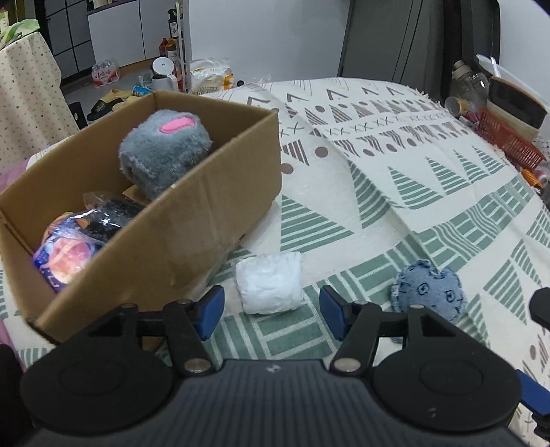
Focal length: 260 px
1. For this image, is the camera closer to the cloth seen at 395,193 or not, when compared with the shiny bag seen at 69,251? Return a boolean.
false
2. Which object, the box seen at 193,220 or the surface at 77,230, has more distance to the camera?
the surface at 77,230
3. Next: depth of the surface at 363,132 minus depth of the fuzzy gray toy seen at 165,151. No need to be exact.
18 centimeters
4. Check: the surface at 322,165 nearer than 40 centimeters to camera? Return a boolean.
true
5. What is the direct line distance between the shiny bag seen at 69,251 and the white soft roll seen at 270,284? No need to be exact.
15 centimeters
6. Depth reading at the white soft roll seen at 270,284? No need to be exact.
16 centimeters
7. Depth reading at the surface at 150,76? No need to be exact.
129 centimeters
